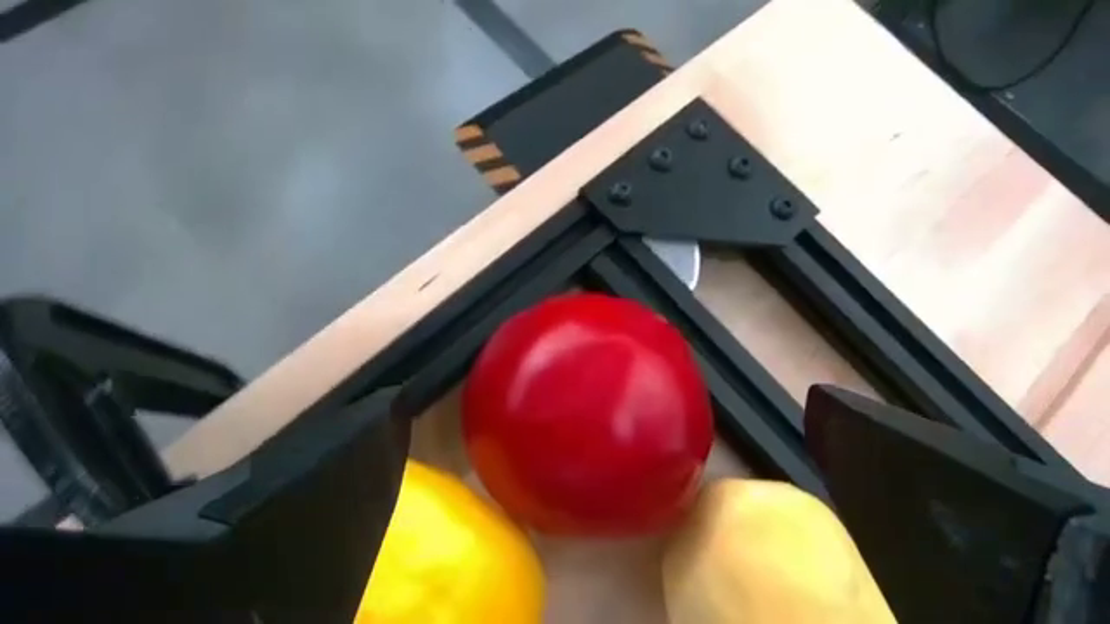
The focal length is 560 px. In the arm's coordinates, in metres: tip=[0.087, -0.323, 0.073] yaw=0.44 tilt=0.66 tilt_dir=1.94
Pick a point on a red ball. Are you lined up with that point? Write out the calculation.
Red ball: at (588, 413)
Spot straight below the gripper: (601, 426)
Offset right in the image ≈ -0.003 m
Offset up in the image ≈ 0.004 m
Image right, in the arm's axes = (cos(yaw), sin(yaw)) = (cos(0.44), sin(0.44)) = (0.905, 0.426)
Image up, in the arm's axes = (-sin(yaw), cos(yaw)) = (-0.426, 0.905)
Move = offset right × image right + offset up × image up = -0.003 × (0.905, 0.426) + 0.004 × (-0.426, 0.905) = (-0.004, 0.002) m
Target = tip + move = (0.087, -0.323) + (-0.004, 0.002) = (0.083, -0.321) m
Distance to move = √((-0.004)² + 0.002²) = 0.004 m
Lined up (within 0.02 m)? 0.004 < 0.02, so yes
